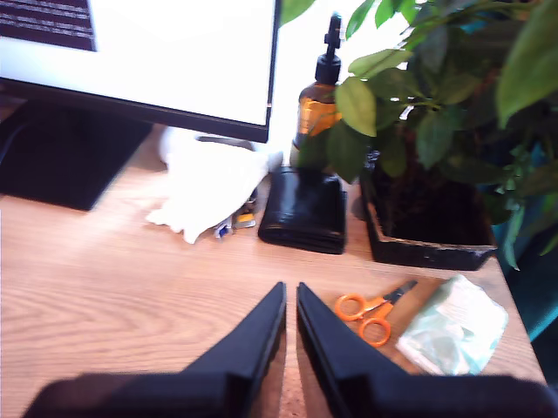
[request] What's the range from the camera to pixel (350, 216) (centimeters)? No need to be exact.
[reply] About 47 centimeters from the camera.
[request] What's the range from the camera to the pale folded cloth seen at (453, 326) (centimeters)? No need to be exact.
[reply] About 35 centimeters from the camera.
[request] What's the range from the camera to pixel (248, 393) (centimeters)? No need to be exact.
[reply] About 7 centimeters from the camera.
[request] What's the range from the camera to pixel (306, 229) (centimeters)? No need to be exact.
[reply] About 42 centimeters from the camera.
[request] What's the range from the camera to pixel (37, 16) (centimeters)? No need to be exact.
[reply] About 34 centimeters from the camera.
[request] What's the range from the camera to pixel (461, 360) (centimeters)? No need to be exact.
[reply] About 32 centimeters from the camera.
